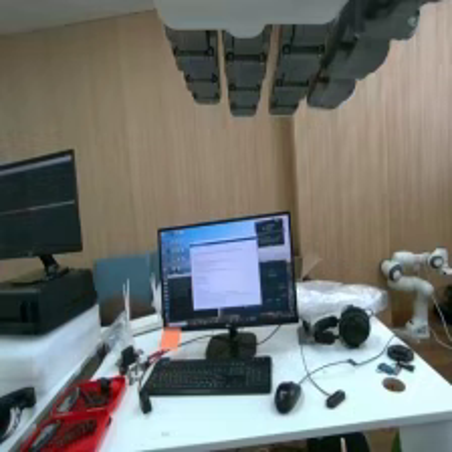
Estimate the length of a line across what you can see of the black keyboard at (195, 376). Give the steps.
True size ≈ 42.6 cm
Edges: (150, 378), (271, 375)
Size in the image = √((271 − 150)² + (378 − 375)²) = 121 px
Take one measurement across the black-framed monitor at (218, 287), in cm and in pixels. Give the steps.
True size ≈ 52.4 cm
Edges: (163, 292), (294, 282)
Size in the image = √((294 − 163)² + (292 − 282)²) = 131 px
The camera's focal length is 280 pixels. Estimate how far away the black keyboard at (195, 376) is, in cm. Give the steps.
Distance = focal length × true size / size in the image = 280 × 42.6 / 121 = 98.6 cm
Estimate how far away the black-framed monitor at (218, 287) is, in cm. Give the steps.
Distance = focal length × true size / size in the image = 280 × 52.4 / 131 = 112.0 cm
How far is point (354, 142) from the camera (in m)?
2.464
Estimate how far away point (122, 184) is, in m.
2.799
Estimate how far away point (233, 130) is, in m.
2.721
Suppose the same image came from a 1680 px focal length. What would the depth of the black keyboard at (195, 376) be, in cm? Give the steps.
Distance = focal length × true size / size in the image = 1680 × 42.6 / 121 = 591.5 cm
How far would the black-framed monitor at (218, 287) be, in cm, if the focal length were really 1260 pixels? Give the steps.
Distance = focal length × true size / size in the image = 1260 × 52.4 / 131 = 504.0 cm
